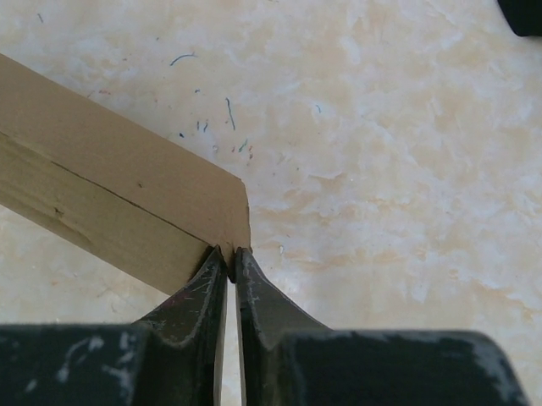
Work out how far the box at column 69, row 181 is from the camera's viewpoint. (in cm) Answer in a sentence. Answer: The distance from the camera to the box at column 69, row 181 is 13.9cm.
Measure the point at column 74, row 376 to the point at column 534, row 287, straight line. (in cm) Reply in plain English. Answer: Straight-line distance, the point at column 74, row 376 to the point at column 534, row 287: 34.1cm.
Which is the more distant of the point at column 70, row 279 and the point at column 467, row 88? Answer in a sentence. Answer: Seen from the camera, of the point at column 70, row 279 and the point at column 467, row 88 the further one is the point at column 467, row 88.
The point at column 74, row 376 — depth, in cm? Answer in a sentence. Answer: In this image, the depth of the point at column 74, row 376 is roughly 2.9cm.
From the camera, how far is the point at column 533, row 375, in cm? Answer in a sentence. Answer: As far as I can tell, the point at column 533, row 375 is 27.8cm from the camera.
